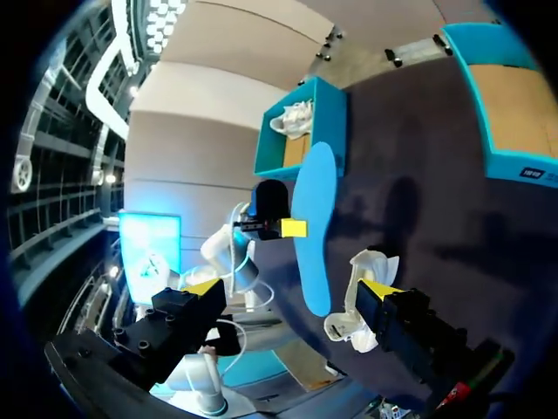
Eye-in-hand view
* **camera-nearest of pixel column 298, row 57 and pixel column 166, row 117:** Pixel column 166, row 117
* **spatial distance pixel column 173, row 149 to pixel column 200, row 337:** 6.0 feet
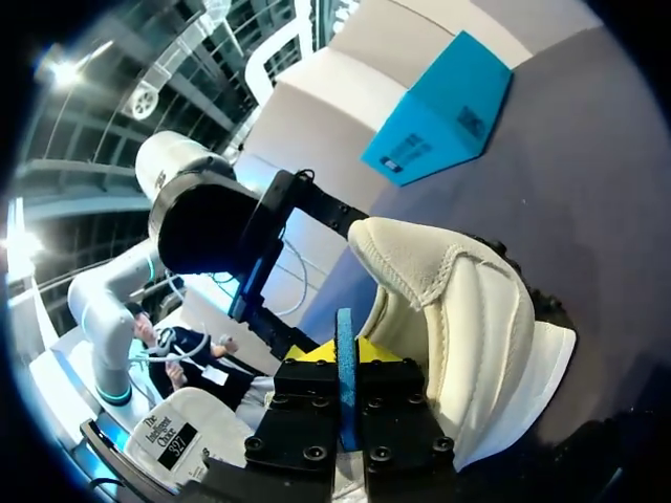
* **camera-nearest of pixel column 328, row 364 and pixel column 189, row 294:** Pixel column 328, row 364
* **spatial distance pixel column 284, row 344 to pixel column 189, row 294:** 8.6 feet
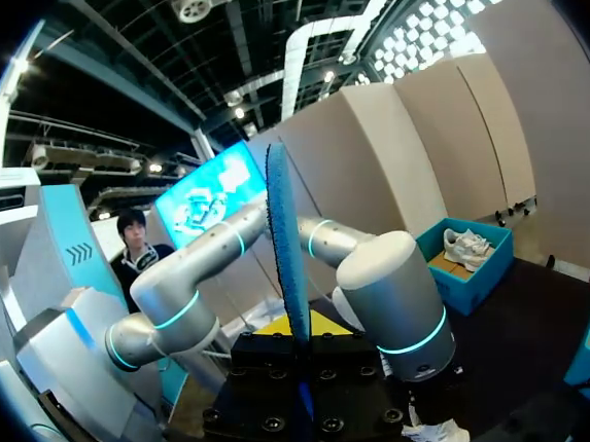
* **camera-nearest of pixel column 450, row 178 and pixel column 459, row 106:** Pixel column 459, row 106
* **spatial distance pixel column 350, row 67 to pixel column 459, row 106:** 16.8 feet
